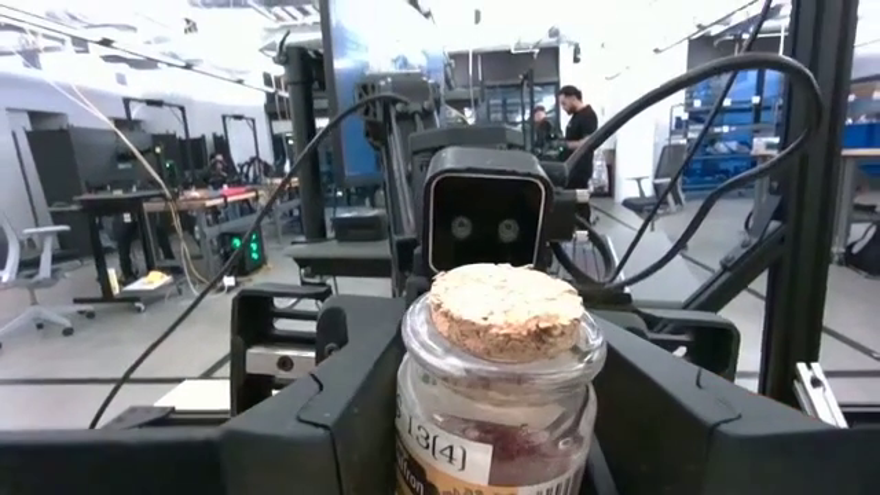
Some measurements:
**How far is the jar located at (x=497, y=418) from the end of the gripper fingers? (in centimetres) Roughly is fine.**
4 centimetres.

